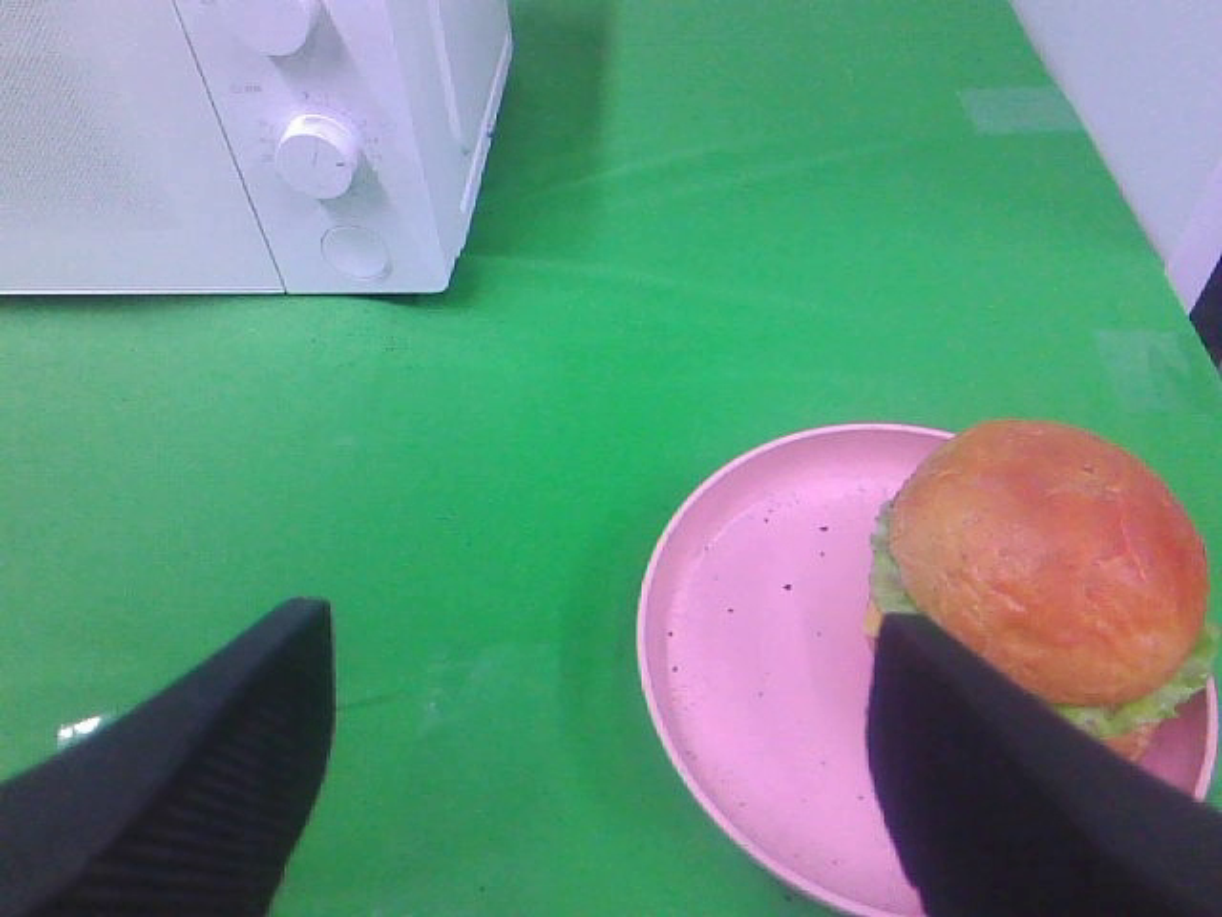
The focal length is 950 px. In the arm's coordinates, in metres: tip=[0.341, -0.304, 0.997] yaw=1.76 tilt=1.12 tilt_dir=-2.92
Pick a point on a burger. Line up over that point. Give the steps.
Burger: at (1041, 554)
Where the gripper would land: below the picture
Offset right in the picture ≈ 0.133 m
Offset up in the picture ≈ 0.121 m
Picture right, in the arm's axes = (cos(yaw), sin(yaw)) = (cos(1.76), sin(1.76)) = (-0.188, 0.982)
Picture up, in the arm's axes = (-sin(yaw), cos(yaw)) = (-0.982, -0.188)
Move = offset right × picture right + offset up × picture up = 0.133 × (-0.188, 0.982) + 0.121 × (-0.982, -0.188) = (-0.144, 0.108) m
Goal = tip + move = (0.341, -0.304) + (-0.144, 0.108) = (0.197, -0.196) m
Distance to move = √((-0.144)² + 0.108²) = 0.180 m
Lined up before moving (within 0.02 m)? 0.180 ≥ 0.02, so no
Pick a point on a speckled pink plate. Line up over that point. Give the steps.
Speckled pink plate: at (764, 652)
Where the gripper would land: below the picture
Offset right in the picture ≈ 0.053 m
Offset up in the picture ≈ 0.137 m
Picture right, in the arm's axes = (cos(yaw), sin(yaw)) = (cos(1.76), sin(1.76)) = (-0.188, 0.982)
Picture up, in the arm's axes = (-sin(yaw), cos(yaw)) = (-0.982, -0.188)
Move = offset right × picture right + offset up × picture up = 0.053 × (-0.188, 0.982) + 0.137 × (-0.982, -0.188) = (-0.144, 0.026) m
Goal = tip + move = (0.341, -0.304) + (-0.144, 0.026) = (0.197, -0.278) m
Distance to move = √((-0.144)² + 0.026²) = 0.146 m
Lined up before moving (within 0.02 m)? 0.146 ≥ 0.02, so no
